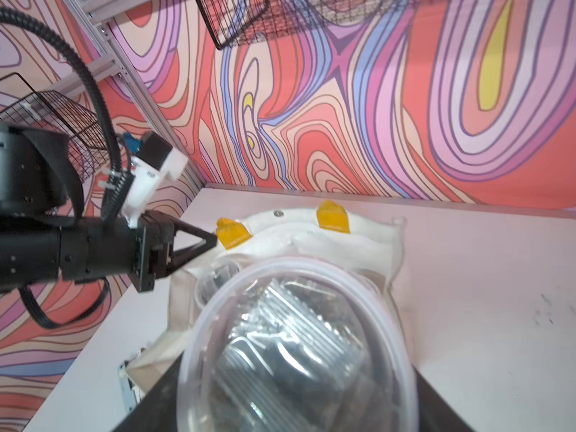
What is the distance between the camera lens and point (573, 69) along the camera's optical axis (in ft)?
1.072

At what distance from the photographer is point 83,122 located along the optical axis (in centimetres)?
54.2

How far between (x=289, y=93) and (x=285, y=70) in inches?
1.71

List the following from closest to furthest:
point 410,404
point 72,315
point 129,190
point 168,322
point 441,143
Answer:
point 410,404, point 129,190, point 168,322, point 441,143, point 72,315

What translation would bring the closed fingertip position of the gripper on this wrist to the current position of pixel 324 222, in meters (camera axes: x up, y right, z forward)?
(0.043, 0.045, 0.204)

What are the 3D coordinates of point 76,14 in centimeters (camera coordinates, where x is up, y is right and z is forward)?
(41.3, -46.3, 52.7)

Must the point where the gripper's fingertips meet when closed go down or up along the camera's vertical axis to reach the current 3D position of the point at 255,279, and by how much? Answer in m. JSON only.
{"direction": "up", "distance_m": 0.027}

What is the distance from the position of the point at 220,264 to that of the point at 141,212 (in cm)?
12.0

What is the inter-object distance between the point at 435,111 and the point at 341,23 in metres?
0.213

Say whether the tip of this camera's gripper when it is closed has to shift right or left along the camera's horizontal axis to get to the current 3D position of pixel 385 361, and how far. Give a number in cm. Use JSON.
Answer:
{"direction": "right", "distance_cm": 3.0}

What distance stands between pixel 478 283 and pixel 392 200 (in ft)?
0.774

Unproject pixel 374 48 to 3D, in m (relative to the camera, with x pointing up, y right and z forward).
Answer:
(0.258, 0.143, 0.399)

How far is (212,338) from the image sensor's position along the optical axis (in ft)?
0.287

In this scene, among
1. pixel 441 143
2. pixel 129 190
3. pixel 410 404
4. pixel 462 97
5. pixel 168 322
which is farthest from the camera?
pixel 441 143

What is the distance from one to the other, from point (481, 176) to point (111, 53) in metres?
0.861

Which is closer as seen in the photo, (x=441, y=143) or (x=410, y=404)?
(x=410, y=404)

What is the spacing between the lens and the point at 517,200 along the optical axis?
0.477 meters

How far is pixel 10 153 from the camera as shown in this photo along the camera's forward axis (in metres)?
0.175

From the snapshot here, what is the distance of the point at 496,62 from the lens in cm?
35.2

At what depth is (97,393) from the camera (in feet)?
1.512

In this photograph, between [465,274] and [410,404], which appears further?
[465,274]

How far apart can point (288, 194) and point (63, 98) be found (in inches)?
21.27

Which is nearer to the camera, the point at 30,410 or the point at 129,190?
the point at 129,190

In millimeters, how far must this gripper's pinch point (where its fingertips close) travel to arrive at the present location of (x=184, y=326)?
240

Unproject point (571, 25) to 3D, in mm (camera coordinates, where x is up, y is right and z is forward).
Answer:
(221, 353, 302)

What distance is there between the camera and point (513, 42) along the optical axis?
0.332 metres

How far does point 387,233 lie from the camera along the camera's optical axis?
0.837 ft
